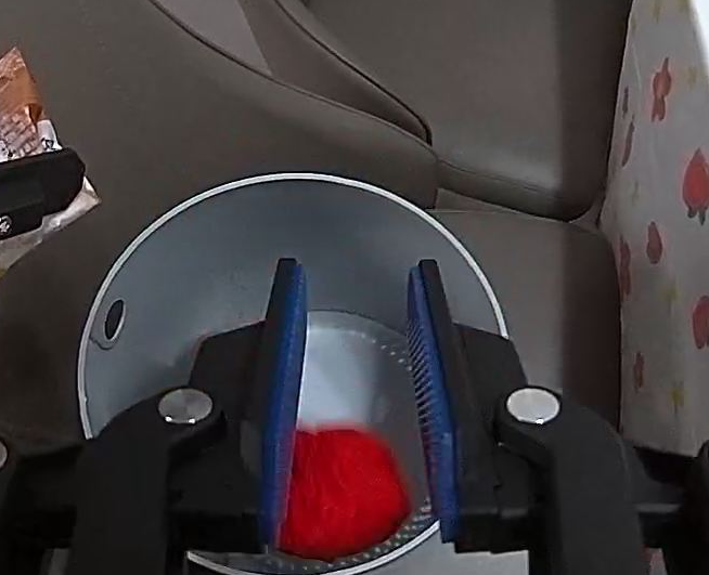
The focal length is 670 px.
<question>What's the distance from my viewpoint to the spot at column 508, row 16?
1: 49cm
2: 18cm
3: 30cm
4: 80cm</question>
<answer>4: 80cm</answer>
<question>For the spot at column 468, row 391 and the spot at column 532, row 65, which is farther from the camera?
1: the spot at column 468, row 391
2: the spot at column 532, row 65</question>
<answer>2: the spot at column 532, row 65</answer>
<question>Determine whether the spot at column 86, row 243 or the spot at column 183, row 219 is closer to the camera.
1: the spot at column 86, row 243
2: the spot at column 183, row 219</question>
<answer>2: the spot at column 183, row 219</answer>
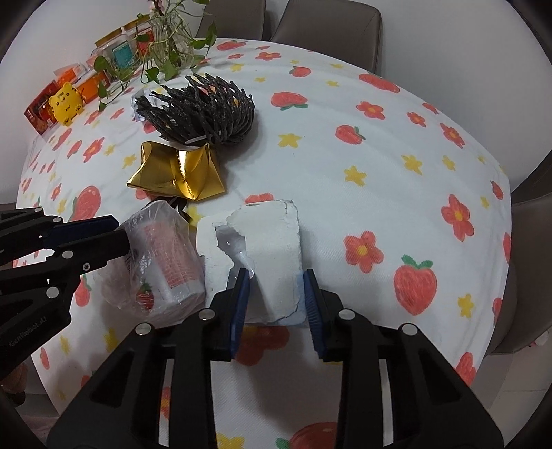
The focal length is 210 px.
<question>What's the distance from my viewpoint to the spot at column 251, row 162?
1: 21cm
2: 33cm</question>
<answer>1: 21cm</answer>
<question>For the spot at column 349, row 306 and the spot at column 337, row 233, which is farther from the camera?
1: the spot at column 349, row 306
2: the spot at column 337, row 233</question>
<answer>2: the spot at column 337, row 233</answer>
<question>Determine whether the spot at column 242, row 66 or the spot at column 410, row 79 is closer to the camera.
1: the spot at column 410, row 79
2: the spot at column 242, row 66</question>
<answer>2: the spot at column 242, row 66</answer>
